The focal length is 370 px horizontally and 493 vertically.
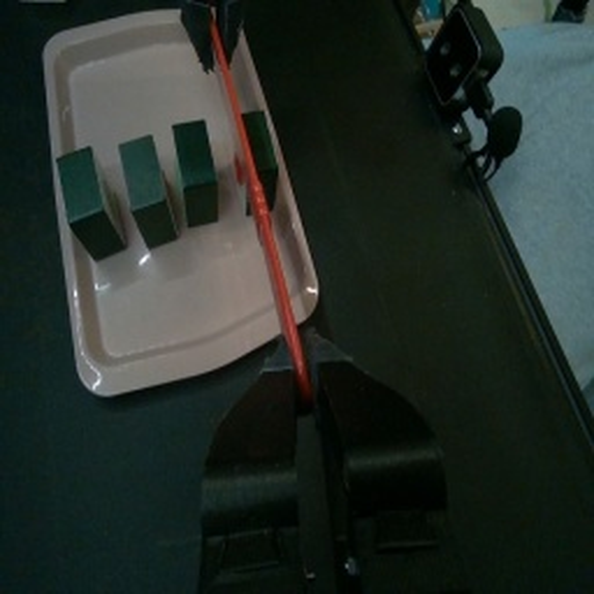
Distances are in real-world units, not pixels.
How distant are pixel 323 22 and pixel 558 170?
0.28m

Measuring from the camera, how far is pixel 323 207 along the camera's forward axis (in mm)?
261

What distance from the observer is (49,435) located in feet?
0.64

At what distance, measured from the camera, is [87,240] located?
0.21 metres

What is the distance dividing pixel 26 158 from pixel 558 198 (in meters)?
0.48

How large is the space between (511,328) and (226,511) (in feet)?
0.80

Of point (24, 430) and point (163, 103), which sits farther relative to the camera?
point (163, 103)

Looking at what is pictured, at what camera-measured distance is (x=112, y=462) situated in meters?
0.20

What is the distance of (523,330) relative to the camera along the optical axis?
0.829 ft

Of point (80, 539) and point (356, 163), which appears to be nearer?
point (80, 539)

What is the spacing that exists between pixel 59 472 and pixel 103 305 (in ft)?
0.24

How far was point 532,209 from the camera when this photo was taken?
1.219ft

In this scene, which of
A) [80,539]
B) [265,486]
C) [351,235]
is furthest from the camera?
[351,235]

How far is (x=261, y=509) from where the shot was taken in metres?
0.07

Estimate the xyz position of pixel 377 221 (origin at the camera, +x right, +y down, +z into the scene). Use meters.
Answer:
(0.057, -0.042, 0.262)

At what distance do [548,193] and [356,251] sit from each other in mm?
265

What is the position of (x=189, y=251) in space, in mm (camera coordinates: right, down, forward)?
(-71, -24, 238)

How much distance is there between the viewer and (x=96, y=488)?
19.2 cm

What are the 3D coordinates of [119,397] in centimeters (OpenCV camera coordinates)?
(-10.3, 4.2, 20.8)

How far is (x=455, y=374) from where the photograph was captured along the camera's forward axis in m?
0.24

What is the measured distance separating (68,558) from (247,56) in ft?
0.90

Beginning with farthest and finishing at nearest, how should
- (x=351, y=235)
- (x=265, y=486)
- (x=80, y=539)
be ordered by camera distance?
(x=351, y=235)
(x=80, y=539)
(x=265, y=486)

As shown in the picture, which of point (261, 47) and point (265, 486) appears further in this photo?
point (261, 47)
